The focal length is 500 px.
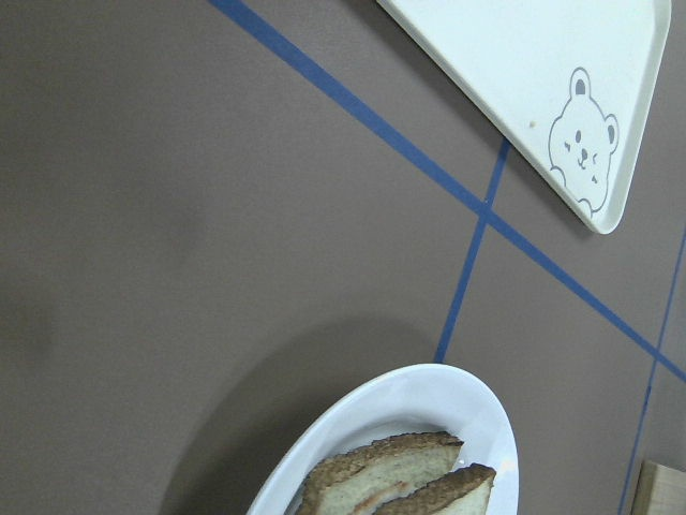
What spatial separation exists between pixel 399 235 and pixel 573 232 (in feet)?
0.72

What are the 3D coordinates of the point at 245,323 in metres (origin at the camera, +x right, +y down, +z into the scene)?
(-0.045, 0.029, 0.233)

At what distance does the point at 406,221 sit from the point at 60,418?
20.0cm

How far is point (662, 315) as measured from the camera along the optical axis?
0.60 m

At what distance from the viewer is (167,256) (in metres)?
0.21

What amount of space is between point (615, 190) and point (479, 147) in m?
0.21

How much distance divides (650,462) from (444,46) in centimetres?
56.0

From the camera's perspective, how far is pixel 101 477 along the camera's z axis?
0.20 m

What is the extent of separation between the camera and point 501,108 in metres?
0.35

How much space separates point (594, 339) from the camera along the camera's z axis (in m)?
0.48

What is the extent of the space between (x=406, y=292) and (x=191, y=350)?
0.448 ft

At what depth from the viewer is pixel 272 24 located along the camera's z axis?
229 millimetres

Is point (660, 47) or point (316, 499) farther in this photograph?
point (660, 47)

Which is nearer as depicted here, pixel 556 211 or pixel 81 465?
pixel 81 465

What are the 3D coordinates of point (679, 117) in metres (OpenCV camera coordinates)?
(0.390, -0.166, 0.577)

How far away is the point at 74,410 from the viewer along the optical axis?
188mm

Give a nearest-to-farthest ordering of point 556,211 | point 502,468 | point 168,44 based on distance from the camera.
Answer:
point 168,44, point 502,468, point 556,211

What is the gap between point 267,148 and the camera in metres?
0.23

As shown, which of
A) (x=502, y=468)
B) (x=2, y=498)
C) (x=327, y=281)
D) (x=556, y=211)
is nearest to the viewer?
(x=2, y=498)

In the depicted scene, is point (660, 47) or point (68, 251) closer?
point (68, 251)

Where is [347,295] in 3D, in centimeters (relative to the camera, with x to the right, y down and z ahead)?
(0.2, 1.9, 27.2)

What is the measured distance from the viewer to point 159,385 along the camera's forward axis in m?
0.21

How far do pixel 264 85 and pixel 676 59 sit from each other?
0.55 m
